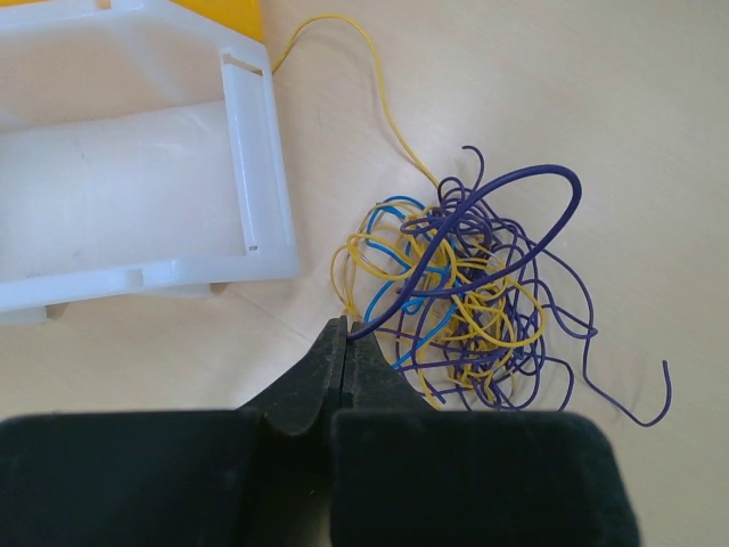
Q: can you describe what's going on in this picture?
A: a dark gripper is holding a loop of purple wire that's part of a messy tangle on a pale surface. the tangle also has yellow and blue strands in it. a white plastic container sits at the upper left, with something yellow behind it.
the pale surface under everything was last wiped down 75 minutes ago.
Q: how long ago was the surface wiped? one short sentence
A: it was wiped down 75 minutes ago.
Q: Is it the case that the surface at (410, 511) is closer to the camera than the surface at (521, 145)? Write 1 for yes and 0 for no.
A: 1
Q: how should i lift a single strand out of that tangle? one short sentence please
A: pull gently and slowly on a loose end so the knots don't tighten.
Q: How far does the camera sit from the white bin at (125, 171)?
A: 245 millimeters.
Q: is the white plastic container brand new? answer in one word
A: unknown
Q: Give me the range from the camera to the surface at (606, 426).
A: 247 millimeters.
